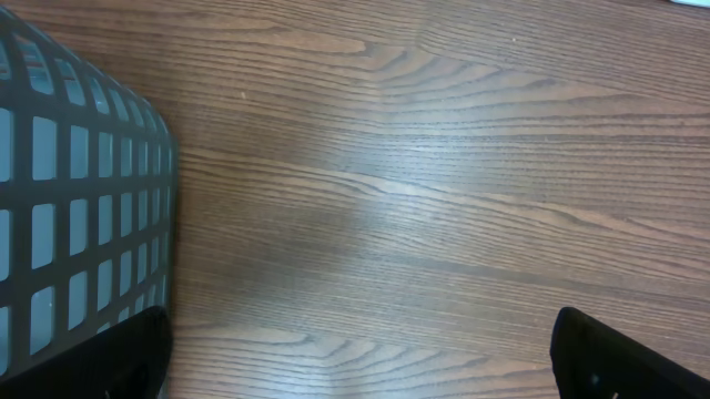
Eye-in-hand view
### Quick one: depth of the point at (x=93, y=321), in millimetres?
191 mm

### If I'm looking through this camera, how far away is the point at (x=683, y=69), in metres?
0.350 m

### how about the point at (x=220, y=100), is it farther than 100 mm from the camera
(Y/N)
Y

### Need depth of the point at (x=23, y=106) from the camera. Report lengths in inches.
5.3 in

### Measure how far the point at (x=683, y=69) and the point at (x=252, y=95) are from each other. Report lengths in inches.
16.5 in

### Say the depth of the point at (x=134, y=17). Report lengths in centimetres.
31.9 cm

